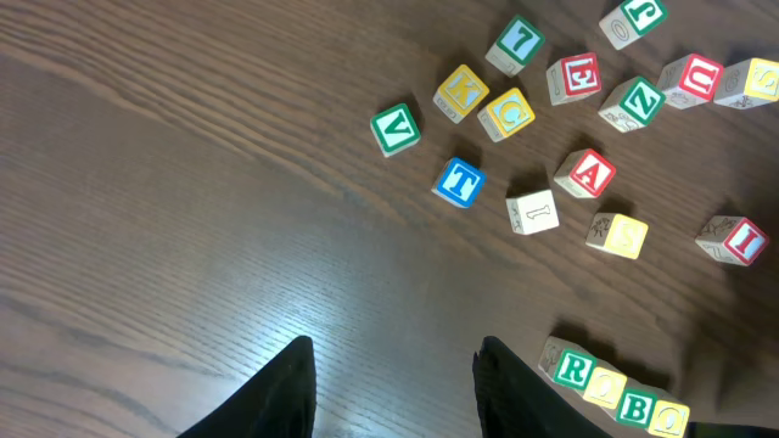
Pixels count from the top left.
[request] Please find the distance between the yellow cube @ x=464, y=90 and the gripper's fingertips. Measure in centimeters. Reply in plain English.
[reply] 25.4 cm, roughly.
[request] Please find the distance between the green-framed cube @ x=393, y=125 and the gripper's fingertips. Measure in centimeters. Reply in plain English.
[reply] 23.4 cm, roughly.
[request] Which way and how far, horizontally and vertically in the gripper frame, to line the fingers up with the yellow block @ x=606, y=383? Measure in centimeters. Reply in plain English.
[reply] The sideways and vertical offset from the gripper's axis to the yellow block @ x=606, y=383 is 17.6 cm to the right and 19.0 cm down.
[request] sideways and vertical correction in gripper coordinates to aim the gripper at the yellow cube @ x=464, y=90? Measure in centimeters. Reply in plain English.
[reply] To line the gripper up with the yellow cube @ x=464, y=90 in its own frame, it should move 5.5 cm to the right and 2.8 cm up.
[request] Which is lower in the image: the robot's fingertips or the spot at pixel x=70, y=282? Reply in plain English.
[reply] The robot's fingertips are lower in the image.
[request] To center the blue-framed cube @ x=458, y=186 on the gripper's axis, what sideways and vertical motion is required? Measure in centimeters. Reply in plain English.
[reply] You'd move 5.1 cm to the right and 4.0 cm down.
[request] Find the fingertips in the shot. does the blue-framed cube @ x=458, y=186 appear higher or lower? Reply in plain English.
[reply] In the shot, the blue-framed cube @ x=458, y=186 appears higher than the fingertips.
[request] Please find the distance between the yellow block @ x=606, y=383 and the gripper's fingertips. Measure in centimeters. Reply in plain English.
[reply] 30.4 cm, roughly.
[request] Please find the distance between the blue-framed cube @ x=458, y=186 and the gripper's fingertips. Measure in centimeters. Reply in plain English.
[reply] 22.7 cm, roughly.
